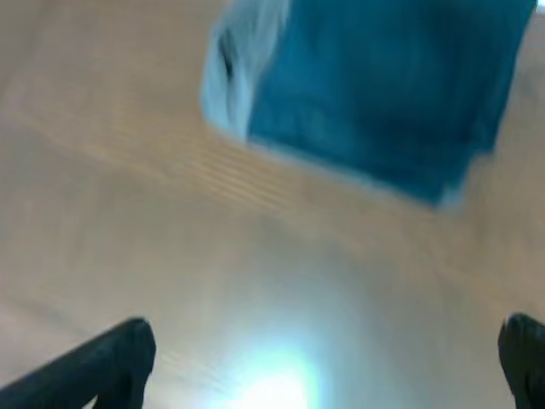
(1) Does reaching the blue fabric at (x=382, y=97) mean moving the hand left or right?
Solution: Easy: right.
(2) depth from camera for the blue fabric at (x=382, y=97)
A rough figure will do.
Solution: It's about 14 inches away.
